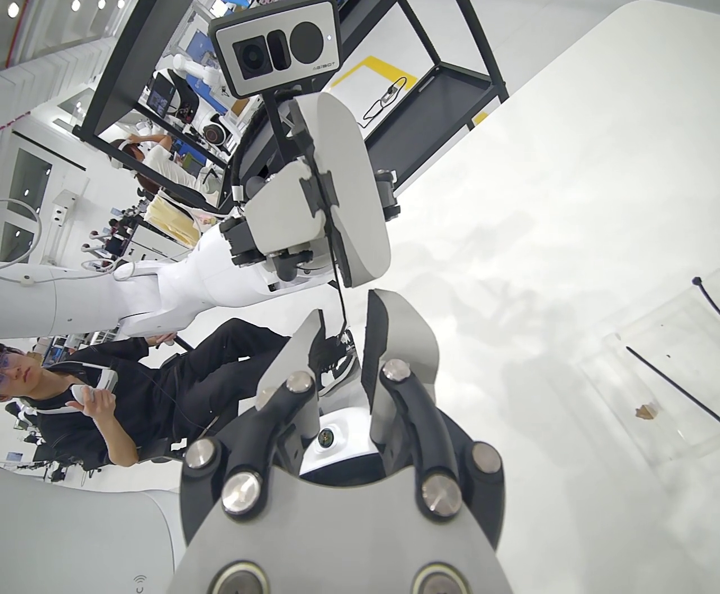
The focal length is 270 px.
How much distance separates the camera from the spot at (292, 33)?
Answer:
Estimated at 141 mm.
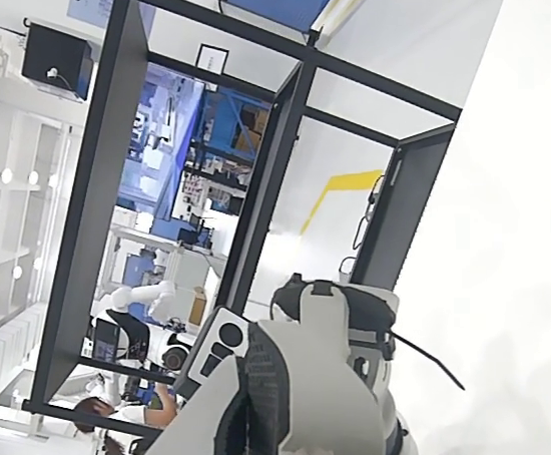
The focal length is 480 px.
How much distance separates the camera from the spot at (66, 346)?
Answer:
Estimated at 902 mm.
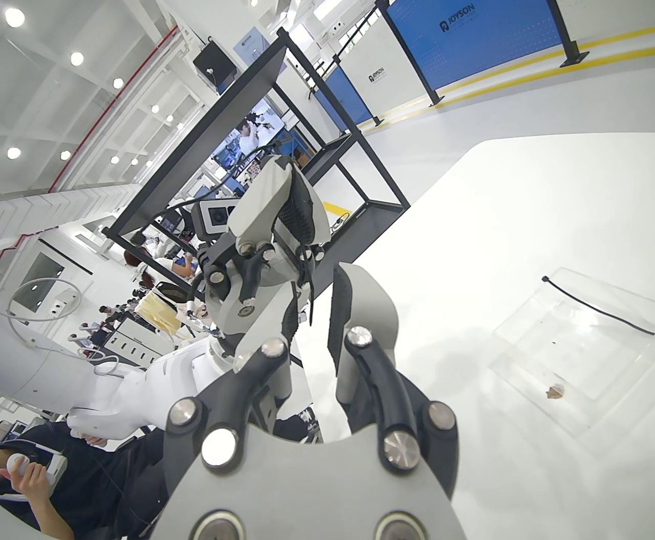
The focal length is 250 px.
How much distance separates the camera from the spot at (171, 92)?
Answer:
Estimated at 4069 mm.
